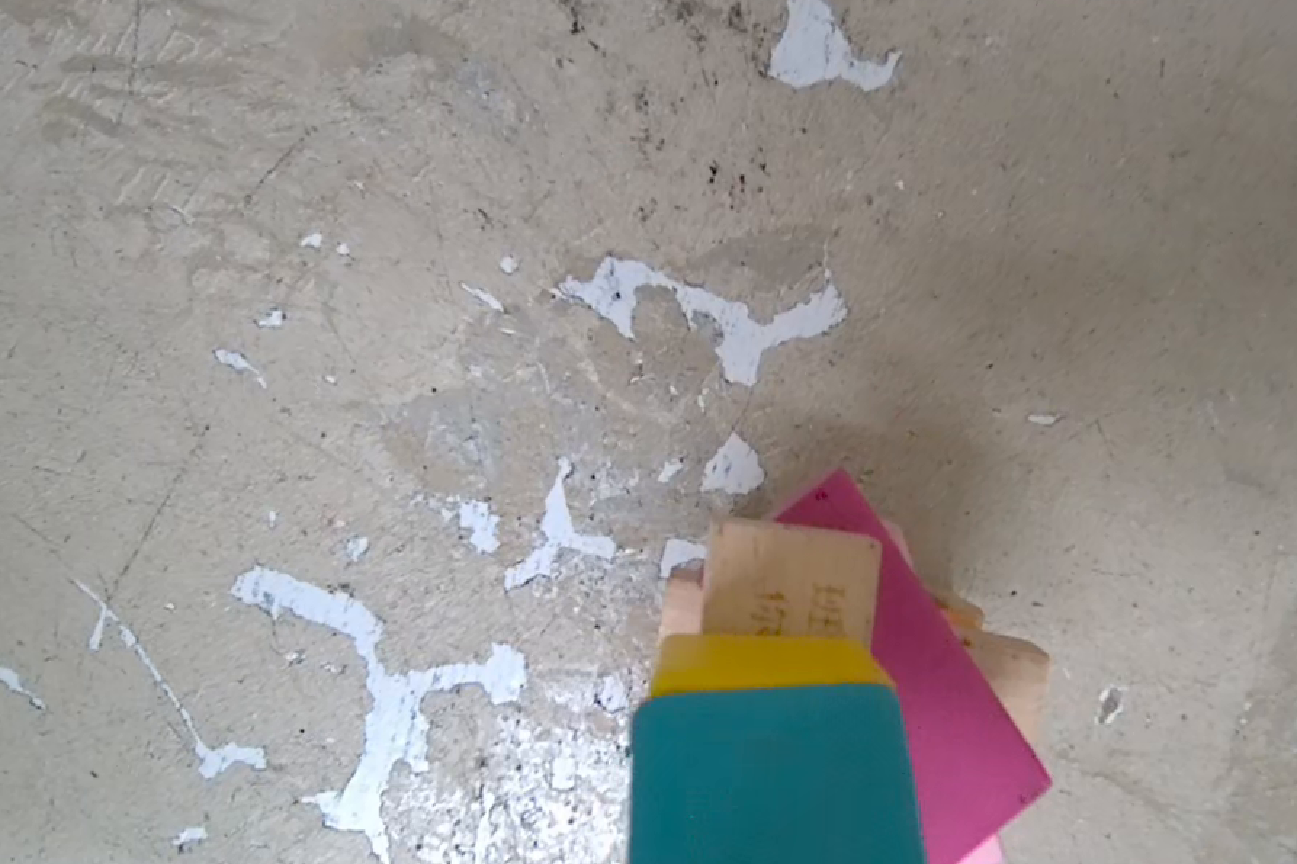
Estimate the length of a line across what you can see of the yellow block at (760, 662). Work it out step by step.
True size ≈ 2.6 cm
Edges: (655, 667), (872, 657)
Size in pixels = √((872 − 655)² + (667 − 657)²) = 217 px
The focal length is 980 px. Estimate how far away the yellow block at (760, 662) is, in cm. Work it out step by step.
Distance = focal length × true size / size in pixels = 980 × 2.6 / 217 = 11.7 cm
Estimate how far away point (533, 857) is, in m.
0.243
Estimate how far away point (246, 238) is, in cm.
23.2
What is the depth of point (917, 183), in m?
0.241
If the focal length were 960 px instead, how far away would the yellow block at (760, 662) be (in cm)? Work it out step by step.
Distance = focal length × true size / size in pixels = 960 × 2.6 / 217 = 11.5 cm
